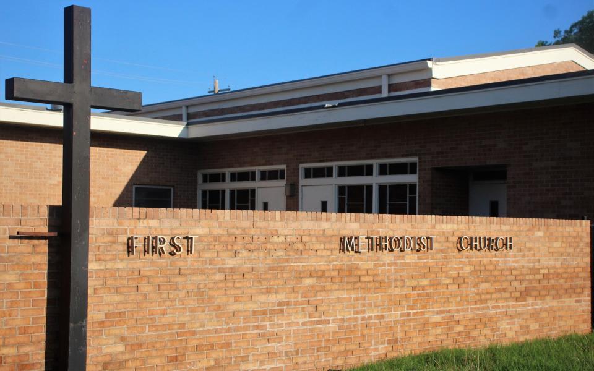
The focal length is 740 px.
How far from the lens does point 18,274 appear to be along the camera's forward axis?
22.1 ft

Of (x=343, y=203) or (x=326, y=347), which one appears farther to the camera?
(x=343, y=203)

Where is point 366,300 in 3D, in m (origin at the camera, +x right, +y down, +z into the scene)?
(0.92, 1.52, 9.82)

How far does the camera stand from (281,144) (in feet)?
67.1

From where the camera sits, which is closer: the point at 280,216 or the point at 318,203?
the point at 280,216

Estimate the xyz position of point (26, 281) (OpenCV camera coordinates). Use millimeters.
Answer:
(-2475, 880, 6770)

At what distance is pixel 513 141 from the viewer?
1586 centimetres

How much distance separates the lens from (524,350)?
10.7 metres

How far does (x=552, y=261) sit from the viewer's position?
12.7m

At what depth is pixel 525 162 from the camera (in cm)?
1569

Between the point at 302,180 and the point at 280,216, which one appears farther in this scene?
the point at 302,180

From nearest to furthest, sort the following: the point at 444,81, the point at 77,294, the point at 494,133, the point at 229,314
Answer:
the point at 77,294 → the point at 229,314 → the point at 494,133 → the point at 444,81

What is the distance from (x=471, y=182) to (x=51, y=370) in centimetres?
1289

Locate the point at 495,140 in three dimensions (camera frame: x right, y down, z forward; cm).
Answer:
(433, -98, 1612)

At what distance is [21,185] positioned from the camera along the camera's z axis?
62.7 ft

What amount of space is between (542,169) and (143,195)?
11.4 metres

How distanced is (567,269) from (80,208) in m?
9.22

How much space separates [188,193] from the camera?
22672 mm

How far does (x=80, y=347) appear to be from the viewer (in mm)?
6895

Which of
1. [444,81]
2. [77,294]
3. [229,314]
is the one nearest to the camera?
[77,294]

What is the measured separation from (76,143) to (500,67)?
2340 cm

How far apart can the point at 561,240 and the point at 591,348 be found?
7.97 feet

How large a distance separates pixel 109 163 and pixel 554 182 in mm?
11874
